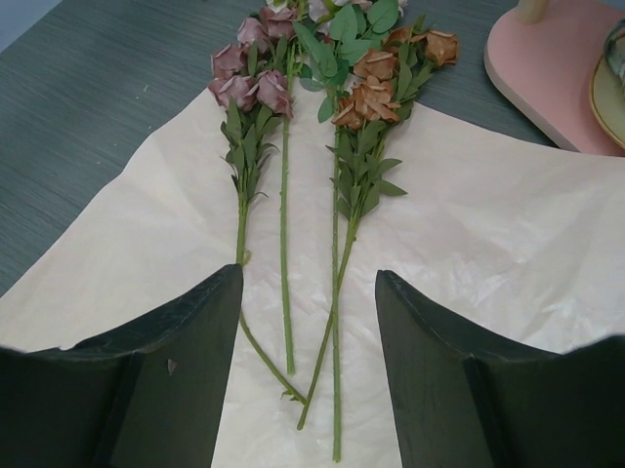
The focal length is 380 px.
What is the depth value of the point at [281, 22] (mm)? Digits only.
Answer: 447
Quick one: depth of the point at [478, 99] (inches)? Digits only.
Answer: 17.2
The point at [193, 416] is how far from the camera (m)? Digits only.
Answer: 0.093
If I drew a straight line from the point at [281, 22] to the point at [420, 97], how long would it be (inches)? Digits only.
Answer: 7.3
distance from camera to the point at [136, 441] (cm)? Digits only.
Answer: 6.8
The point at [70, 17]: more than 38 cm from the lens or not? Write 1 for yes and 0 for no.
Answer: 1
